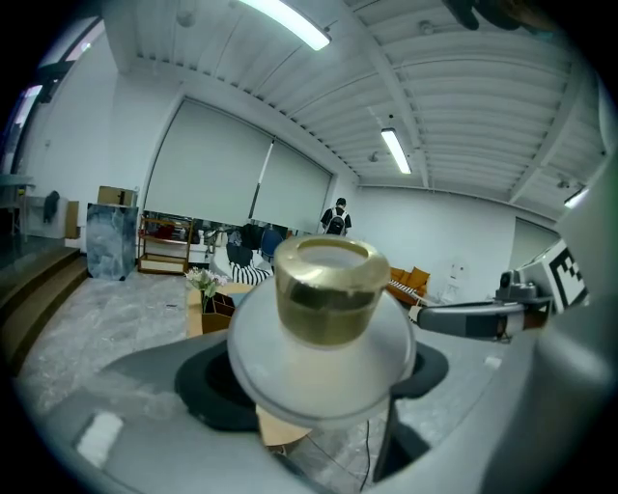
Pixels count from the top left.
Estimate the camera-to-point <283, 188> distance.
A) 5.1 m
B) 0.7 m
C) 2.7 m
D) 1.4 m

C

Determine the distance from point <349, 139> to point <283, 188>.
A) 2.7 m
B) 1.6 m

B

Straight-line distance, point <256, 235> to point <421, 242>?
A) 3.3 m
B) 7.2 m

A

